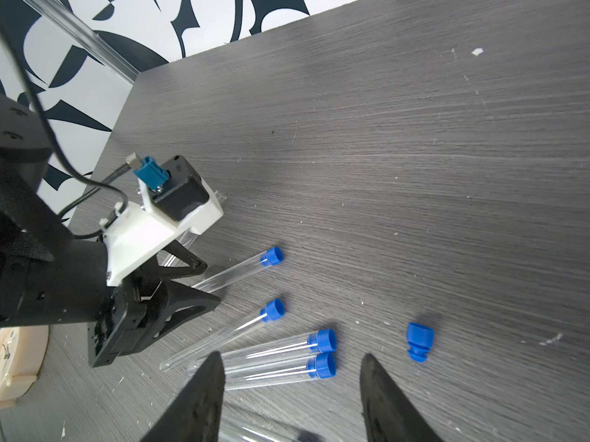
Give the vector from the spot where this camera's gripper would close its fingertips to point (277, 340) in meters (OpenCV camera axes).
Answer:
(-0.018, 0.050, 0.131)

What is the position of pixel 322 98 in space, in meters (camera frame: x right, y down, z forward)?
(0.033, -0.138, 0.300)

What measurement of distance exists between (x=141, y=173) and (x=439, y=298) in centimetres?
21.9

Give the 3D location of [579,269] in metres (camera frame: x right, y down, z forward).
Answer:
(0.167, 0.027, 0.142)

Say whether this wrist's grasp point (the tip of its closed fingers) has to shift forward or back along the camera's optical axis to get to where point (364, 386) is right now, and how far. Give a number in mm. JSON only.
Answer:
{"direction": "back", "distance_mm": 19}

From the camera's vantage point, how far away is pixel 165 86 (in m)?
0.570

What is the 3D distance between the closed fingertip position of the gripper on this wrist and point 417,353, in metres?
0.106

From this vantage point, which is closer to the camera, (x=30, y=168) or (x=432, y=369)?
(x=30, y=168)

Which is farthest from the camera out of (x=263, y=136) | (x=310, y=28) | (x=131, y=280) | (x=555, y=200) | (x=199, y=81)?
(x=199, y=81)

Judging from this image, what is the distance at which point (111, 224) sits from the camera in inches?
7.64

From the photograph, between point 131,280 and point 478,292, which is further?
point 131,280

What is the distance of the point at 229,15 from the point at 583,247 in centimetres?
54.1

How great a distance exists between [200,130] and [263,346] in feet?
1.118

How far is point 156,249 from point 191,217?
0.111ft

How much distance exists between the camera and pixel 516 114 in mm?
187

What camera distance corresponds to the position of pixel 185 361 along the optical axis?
0.265 meters

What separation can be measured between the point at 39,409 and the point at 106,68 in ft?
2.141

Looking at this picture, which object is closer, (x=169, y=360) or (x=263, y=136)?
(x=169, y=360)

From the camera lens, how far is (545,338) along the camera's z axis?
0.457 feet

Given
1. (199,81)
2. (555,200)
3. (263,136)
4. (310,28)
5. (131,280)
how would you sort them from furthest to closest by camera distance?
1. (199,81)
2. (310,28)
3. (263,136)
4. (131,280)
5. (555,200)

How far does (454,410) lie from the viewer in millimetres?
149

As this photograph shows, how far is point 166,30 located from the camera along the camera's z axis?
505mm

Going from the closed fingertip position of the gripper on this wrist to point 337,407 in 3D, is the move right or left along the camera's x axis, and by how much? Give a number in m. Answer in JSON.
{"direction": "right", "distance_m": 0.030}

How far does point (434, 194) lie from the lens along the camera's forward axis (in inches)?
7.79

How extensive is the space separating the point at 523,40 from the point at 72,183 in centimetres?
80.5

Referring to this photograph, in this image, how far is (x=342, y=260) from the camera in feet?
0.720

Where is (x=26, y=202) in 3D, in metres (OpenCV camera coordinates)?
(-0.142, -0.009, 0.134)
